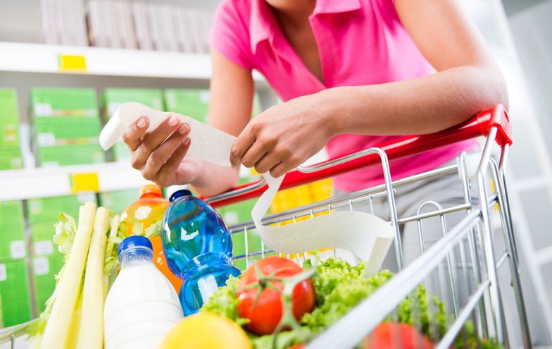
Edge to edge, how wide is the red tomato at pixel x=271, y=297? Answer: It's about 0.077 m across.
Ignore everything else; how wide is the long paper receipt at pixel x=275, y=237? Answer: roughly 0.071 m
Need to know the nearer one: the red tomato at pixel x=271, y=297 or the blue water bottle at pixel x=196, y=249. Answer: That's the red tomato.
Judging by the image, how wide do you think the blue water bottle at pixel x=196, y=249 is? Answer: Around 0.091 m across.
